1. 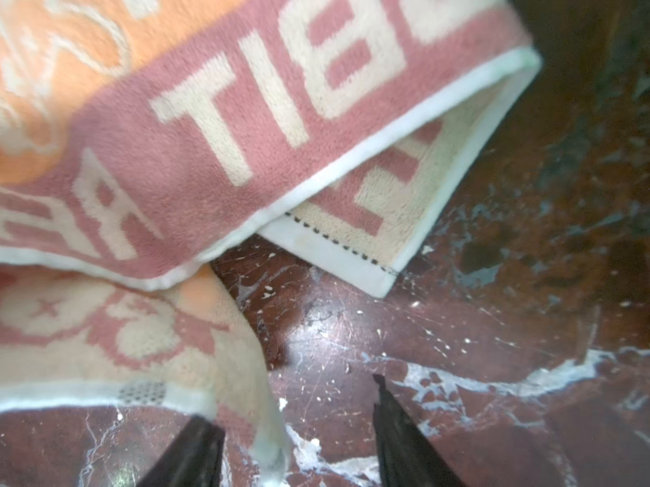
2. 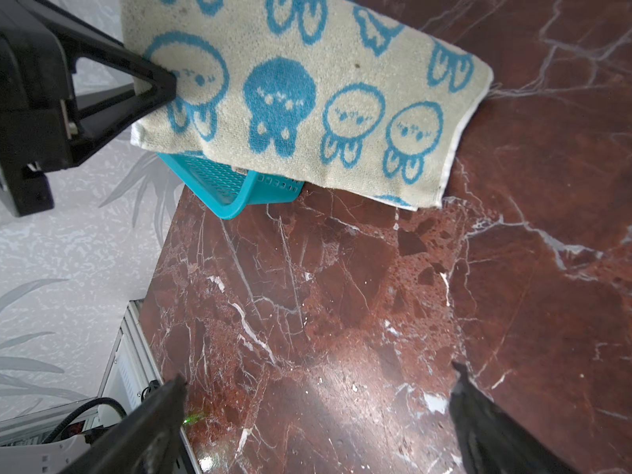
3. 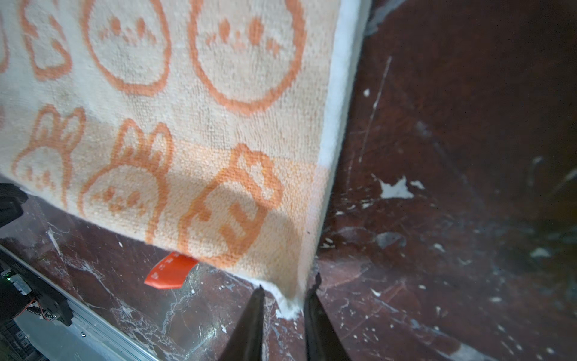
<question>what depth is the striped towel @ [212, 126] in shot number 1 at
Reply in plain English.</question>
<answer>The camera sees the striped towel @ [212, 126] in shot number 1 at a depth of 10.6 cm.</answer>
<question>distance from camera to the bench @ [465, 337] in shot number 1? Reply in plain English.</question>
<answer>The camera sees the bench @ [465, 337] in shot number 1 at a depth of 13.7 cm.</answer>
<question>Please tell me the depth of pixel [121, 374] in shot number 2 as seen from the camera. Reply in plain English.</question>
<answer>The photo places pixel [121, 374] in shot number 2 at a depth of 62.0 cm.</answer>
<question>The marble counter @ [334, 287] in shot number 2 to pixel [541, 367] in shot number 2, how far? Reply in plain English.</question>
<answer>Going straight from the marble counter @ [334, 287] in shot number 2 to pixel [541, 367] in shot number 2 covers 18.2 cm.</answer>
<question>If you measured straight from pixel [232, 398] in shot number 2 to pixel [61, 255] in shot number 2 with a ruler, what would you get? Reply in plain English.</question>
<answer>The segment joining pixel [232, 398] in shot number 2 and pixel [61, 255] in shot number 2 has a length of 44.1 cm.</answer>
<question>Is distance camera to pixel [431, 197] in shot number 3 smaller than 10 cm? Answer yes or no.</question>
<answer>Yes.</answer>
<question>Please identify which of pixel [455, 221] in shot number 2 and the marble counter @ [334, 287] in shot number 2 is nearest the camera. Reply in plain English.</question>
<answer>Comparing pixel [455, 221] in shot number 2 with the marble counter @ [334, 287] in shot number 2, the nearer to the camera is pixel [455, 221] in shot number 2.</answer>
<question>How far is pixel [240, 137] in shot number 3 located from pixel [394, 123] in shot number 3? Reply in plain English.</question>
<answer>The segment joining pixel [240, 137] in shot number 3 and pixel [394, 123] in shot number 3 has a length of 6.1 cm.</answer>
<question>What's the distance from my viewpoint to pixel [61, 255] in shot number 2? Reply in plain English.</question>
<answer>Measured from the camera, pixel [61, 255] in shot number 2 is 51.8 cm away.</answer>
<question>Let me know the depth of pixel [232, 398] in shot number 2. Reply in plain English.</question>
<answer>Relative to the camera, pixel [232, 398] in shot number 2 sits at a depth of 38.4 cm.</answer>
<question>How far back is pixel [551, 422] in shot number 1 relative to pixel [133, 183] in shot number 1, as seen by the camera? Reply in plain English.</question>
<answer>Depth-wise, pixel [551, 422] in shot number 1 exceeds pixel [133, 183] in shot number 1 by 4.2 cm.</answer>
